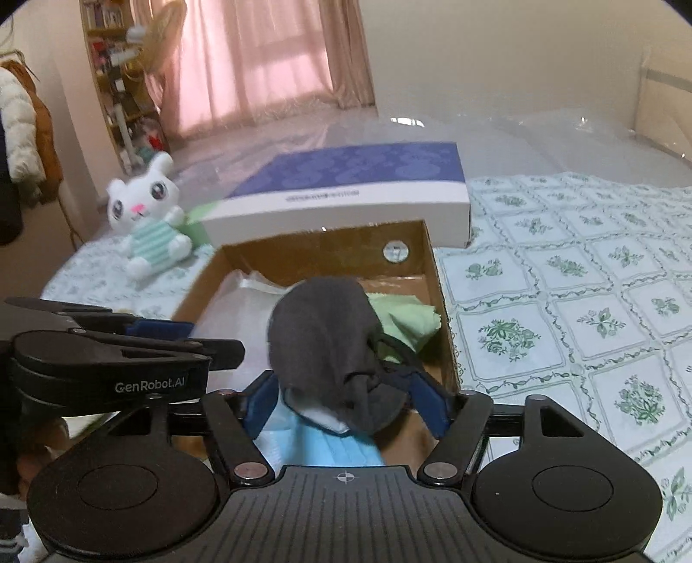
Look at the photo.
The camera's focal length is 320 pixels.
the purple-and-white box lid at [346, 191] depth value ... 38.4 cm
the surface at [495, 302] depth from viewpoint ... 27.2 cm
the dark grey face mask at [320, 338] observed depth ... 20.0 cm
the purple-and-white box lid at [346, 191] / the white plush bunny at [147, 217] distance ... 29.3 cm
